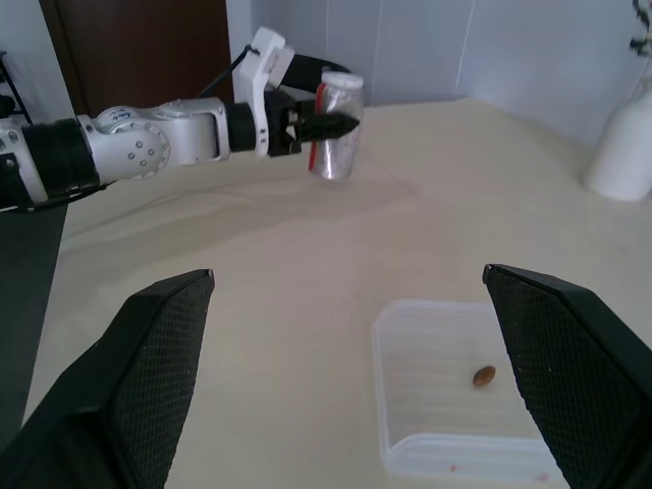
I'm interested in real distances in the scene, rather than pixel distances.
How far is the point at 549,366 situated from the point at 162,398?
0.072 meters

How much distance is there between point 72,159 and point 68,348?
148 mm

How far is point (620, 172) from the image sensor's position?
0.535 m

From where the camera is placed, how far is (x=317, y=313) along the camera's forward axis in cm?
35.0

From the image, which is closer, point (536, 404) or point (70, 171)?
point (536, 404)

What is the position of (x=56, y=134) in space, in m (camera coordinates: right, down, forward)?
(-0.193, -0.080, 0.294)

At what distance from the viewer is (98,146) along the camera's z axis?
0.999 ft

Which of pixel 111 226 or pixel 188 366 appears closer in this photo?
pixel 188 366

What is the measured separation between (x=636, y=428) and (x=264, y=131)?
354mm

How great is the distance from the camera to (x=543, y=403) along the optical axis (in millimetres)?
77

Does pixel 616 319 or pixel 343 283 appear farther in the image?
pixel 343 283

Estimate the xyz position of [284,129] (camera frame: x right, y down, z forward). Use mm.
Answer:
(-31, -109, 384)

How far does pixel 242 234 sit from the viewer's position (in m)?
0.447

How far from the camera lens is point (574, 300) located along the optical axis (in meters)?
0.072

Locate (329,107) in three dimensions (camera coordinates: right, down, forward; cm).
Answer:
(1.3, -13.7, 40.2)

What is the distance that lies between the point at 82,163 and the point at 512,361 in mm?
320

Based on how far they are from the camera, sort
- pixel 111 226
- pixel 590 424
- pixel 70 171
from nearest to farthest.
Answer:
pixel 590 424 < pixel 70 171 < pixel 111 226

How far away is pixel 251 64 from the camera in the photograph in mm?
359

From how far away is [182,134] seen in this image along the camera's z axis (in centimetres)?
34.0

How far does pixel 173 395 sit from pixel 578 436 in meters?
0.072

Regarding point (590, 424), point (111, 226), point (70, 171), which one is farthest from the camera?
point (111, 226)

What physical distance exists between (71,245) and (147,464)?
1.418 feet

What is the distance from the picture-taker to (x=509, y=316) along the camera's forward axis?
0.301 feet
